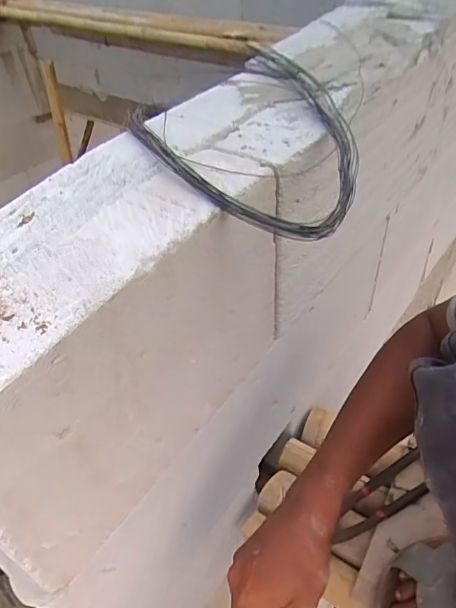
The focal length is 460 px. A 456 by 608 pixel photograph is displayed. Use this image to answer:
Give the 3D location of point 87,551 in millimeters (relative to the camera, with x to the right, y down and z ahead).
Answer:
(-102, 180, 335)

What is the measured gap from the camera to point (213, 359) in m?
0.384

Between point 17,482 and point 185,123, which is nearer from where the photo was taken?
point 17,482

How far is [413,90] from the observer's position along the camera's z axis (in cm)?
51.6

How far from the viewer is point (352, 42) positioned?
0.506 metres

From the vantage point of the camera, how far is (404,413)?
403 millimetres

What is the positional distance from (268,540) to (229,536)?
28.3cm

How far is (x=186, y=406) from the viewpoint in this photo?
37.6cm

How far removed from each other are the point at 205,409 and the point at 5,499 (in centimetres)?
18.8

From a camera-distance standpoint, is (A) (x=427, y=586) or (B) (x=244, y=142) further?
(A) (x=427, y=586)

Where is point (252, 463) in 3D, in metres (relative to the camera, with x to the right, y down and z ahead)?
(0.032, 0.206, 0.595)

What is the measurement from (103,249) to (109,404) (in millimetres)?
97

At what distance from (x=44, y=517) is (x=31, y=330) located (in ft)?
0.397

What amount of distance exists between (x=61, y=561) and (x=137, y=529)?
87 mm

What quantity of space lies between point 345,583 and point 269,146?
488 mm

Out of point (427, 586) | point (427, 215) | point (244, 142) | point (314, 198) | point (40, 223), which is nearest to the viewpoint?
point (40, 223)

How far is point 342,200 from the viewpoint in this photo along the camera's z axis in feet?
0.979

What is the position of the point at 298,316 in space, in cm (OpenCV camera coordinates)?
(7.6, 1.4, 50.2)

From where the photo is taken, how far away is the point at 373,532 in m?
0.556

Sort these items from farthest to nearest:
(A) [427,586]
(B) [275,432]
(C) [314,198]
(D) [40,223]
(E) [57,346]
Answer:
(B) [275,432], (A) [427,586], (C) [314,198], (D) [40,223], (E) [57,346]

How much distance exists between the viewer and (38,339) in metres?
0.238

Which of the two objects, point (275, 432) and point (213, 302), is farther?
point (275, 432)

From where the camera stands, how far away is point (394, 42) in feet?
1.669
